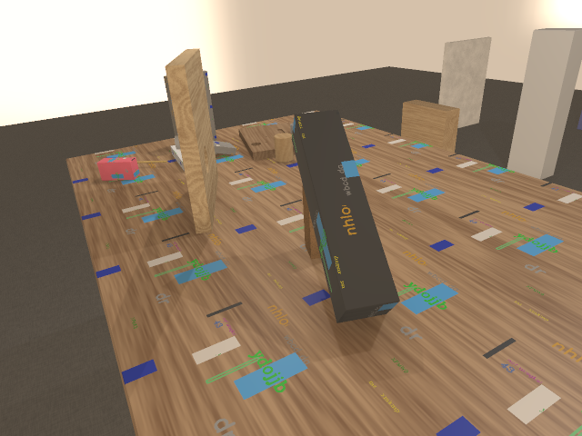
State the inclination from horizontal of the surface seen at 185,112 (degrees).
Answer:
About 90 deg
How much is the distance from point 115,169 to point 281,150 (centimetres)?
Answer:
About 29.9 centimetres
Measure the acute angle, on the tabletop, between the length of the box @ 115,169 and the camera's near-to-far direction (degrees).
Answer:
About 83 deg
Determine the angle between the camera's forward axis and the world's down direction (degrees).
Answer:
About 63 deg
